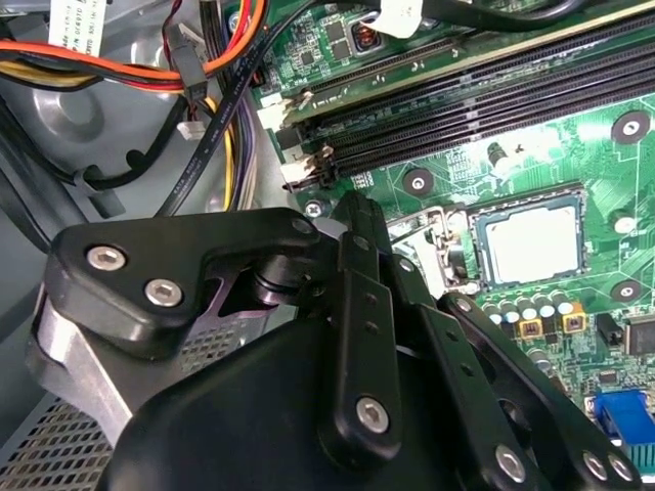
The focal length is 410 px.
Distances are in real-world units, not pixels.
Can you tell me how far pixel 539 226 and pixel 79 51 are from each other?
165mm

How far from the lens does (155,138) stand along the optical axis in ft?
0.57

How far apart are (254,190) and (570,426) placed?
141 millimetres

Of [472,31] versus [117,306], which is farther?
[472,31]

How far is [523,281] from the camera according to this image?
173 millimetres

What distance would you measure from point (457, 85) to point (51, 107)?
0.548ft

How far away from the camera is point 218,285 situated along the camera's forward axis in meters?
0.10

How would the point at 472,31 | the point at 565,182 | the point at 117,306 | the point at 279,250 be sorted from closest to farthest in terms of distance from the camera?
the point at 117,306
the point at 279,250
the point at 472,31
the point at 565,182

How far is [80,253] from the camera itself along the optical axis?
0.07 meters

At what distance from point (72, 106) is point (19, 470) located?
0.451ft

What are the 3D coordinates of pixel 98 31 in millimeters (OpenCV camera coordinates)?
(-61, -57, 108)

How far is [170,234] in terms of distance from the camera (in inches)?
3.35

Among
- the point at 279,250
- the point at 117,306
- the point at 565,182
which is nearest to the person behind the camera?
the point at 117,306

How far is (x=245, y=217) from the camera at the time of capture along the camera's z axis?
0.340 ft

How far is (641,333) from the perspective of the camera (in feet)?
0.61

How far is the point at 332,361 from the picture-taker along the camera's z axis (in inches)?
2.88

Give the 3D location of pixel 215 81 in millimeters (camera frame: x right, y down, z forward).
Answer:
(-39, -57, 142)

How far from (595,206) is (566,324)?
5.6 cm

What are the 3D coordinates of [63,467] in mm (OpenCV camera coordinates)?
(-75, 65, 115)

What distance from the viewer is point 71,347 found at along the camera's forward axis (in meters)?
0.07

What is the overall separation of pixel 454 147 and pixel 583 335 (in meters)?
0.12

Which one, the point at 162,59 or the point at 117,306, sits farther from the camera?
the point at 162,59

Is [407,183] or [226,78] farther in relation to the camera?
[407,183]
